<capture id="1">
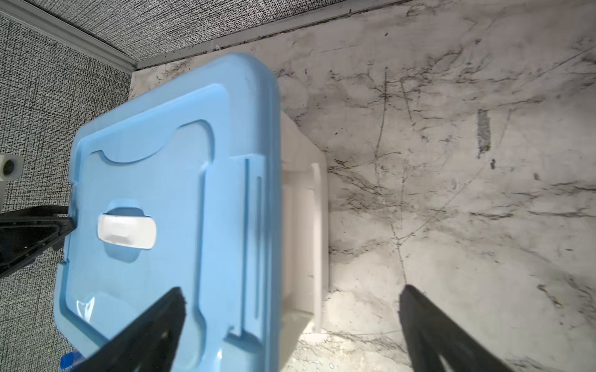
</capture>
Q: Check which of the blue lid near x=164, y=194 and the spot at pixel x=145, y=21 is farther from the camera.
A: The spot at pixel x=145, y=21.
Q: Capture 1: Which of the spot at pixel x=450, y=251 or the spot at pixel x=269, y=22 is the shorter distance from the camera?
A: The spot at pixel x=450, y=251.
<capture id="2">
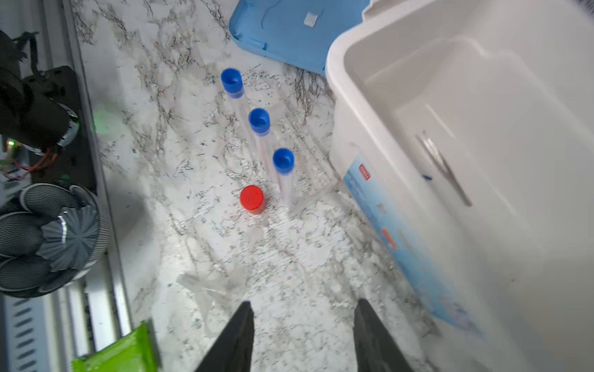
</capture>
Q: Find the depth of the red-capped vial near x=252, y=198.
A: ~28.6 cm.
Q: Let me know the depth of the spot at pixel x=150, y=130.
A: ~34.6 cm.
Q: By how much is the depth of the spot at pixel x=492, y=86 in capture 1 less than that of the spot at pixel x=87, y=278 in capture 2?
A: 7.6 cm.
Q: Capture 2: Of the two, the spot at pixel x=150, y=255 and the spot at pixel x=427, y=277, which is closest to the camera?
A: The spot at pixel x=427, y=277.
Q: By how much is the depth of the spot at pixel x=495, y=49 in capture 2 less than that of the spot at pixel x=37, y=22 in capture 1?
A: 20.7 cm.
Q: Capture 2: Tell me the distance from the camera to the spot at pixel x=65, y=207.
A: ~29.0 cm.
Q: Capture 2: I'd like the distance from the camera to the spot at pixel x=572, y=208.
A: ~27.9 cm.
